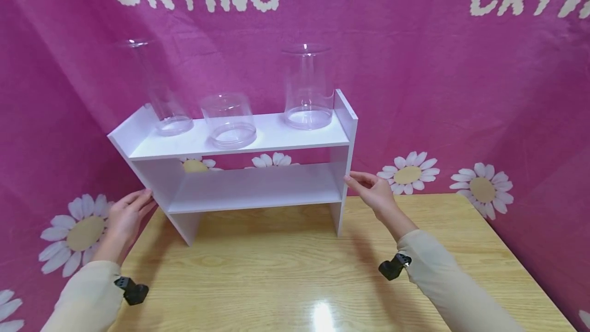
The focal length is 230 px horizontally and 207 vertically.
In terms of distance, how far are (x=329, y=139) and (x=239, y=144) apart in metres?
0.166

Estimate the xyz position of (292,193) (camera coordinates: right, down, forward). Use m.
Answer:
(0.004, 0.074, 0.561)

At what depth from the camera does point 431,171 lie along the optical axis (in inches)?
26.57

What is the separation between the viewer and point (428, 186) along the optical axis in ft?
2.341

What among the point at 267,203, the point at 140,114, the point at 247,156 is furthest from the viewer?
the point at 247,156

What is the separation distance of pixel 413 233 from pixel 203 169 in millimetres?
533

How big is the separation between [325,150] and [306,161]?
0.064 m

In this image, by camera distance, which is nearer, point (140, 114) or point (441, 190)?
point (140, 114)

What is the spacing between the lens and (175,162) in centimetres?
66.1

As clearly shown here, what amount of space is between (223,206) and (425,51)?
0.569 m

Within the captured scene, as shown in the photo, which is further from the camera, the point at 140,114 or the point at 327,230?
the point at 327,230

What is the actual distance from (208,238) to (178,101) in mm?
416

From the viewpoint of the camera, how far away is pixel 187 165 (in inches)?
25.35

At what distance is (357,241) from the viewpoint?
0.623m

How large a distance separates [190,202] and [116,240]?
171 millimetres

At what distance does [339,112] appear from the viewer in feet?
1.605

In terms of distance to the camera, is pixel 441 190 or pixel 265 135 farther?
pixel 441 190

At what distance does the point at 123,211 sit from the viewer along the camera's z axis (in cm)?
42.1

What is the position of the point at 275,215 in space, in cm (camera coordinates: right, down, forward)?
(-4.8, 16.9, 70.6)

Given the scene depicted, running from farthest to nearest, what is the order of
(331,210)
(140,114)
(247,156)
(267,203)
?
(331,210) → (247,156) → (267,203) → (140,114)

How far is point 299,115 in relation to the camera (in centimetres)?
50.9

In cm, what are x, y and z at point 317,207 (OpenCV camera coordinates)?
(8.1, 14.2, 72.0)

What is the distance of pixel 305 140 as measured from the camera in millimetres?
430
